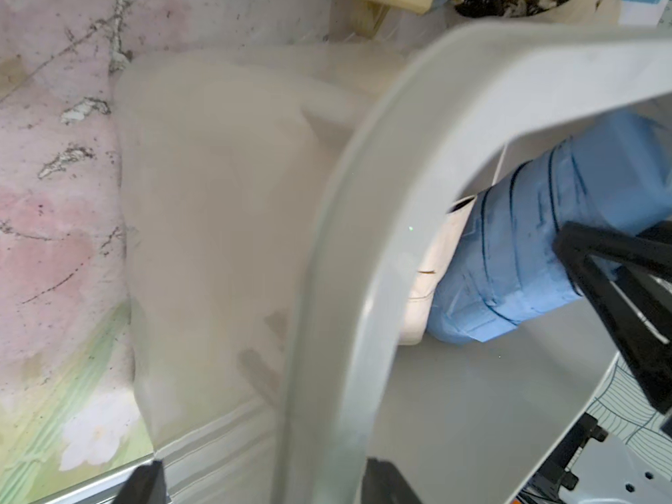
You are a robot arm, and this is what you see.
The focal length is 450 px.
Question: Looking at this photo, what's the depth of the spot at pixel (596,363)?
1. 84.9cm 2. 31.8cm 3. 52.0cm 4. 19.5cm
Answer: 2

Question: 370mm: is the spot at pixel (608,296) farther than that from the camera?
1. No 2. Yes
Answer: 1

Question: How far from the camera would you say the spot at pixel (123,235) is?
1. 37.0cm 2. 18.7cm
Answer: 2

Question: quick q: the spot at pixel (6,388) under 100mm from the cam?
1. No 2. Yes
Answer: 1

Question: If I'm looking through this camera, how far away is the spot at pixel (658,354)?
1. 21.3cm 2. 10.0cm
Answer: 1

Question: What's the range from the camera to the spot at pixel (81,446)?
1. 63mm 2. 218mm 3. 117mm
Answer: 2

